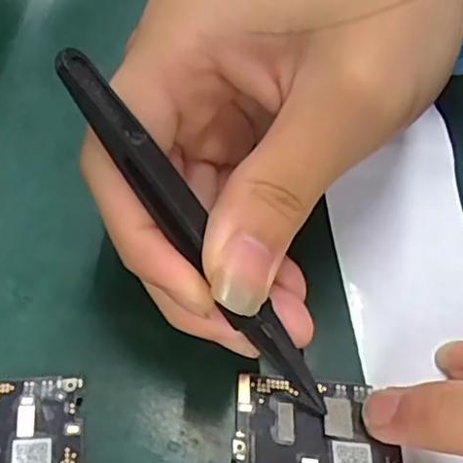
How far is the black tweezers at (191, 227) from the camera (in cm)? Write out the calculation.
Opposite edges: (62, 50), (321, 416)
True size across the view ≈ 11.2 cm
Apparent size = √((321 − 62)² + (416 − 50)²) = 448 px
Focal length ≈ 610 px
Distance = focal length × true size / apparent size = 610 × 11.2 / 448 = 15.2 cm
